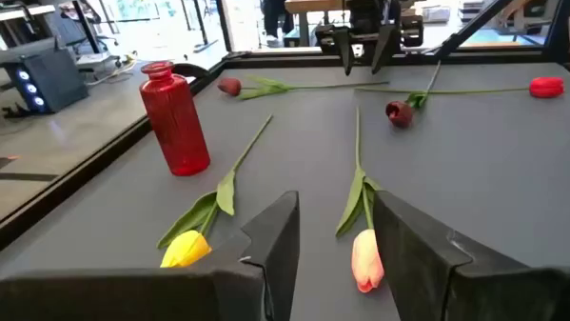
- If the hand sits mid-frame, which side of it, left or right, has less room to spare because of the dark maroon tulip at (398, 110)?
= right
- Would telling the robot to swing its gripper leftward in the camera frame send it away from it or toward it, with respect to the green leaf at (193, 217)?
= toward it
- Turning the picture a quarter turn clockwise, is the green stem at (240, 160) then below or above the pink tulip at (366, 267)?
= above
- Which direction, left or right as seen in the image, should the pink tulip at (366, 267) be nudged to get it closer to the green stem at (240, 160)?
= left
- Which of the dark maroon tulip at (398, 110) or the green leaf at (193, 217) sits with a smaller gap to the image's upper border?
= the dark maroon tulip
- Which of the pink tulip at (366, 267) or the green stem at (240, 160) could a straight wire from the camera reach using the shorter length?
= the pink tulip
